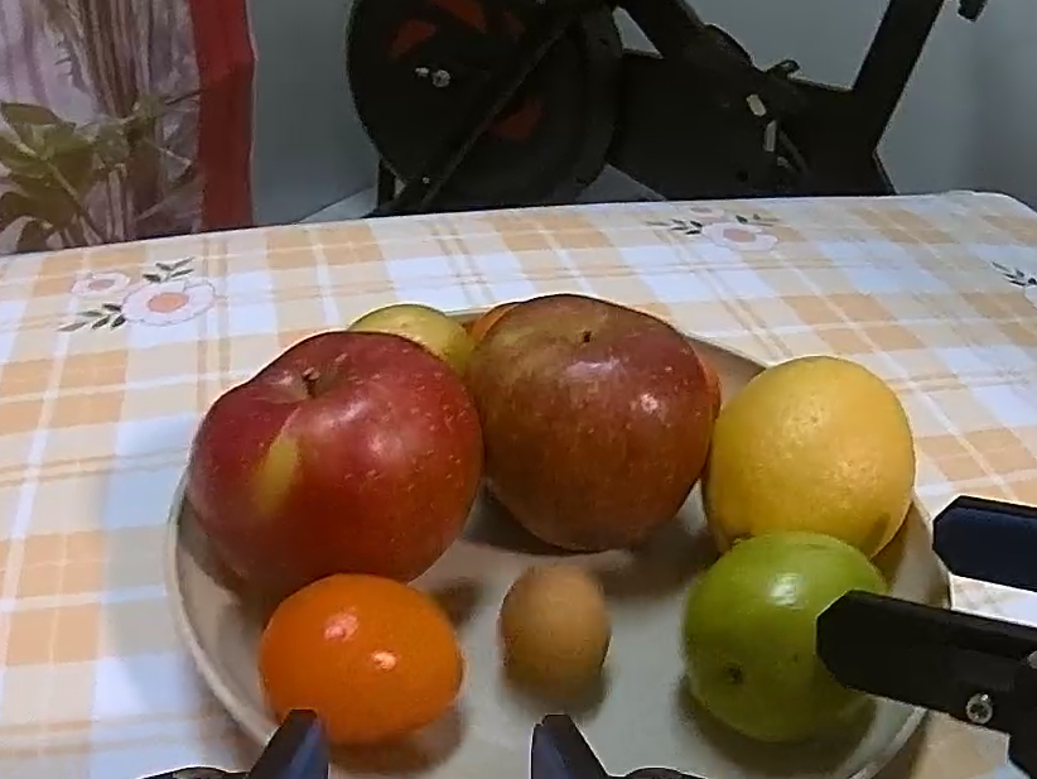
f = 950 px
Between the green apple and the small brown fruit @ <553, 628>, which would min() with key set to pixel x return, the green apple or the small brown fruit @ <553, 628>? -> The small brown fruit.
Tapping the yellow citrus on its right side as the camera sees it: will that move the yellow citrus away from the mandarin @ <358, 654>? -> No.
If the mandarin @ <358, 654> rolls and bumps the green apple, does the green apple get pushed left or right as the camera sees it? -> Right.
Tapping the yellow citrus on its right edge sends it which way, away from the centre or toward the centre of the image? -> Toward the centre.
